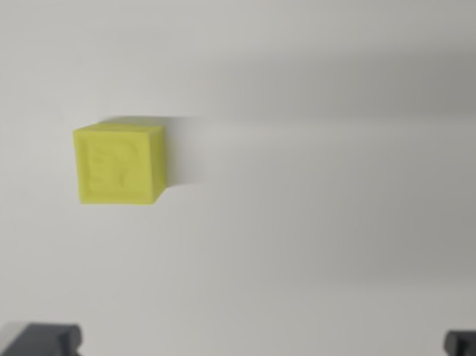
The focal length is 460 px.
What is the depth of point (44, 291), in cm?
41.7
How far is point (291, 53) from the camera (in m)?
0.364
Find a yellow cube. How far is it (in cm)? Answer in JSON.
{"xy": [119, 165], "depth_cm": 33.9}
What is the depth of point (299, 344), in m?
0.438
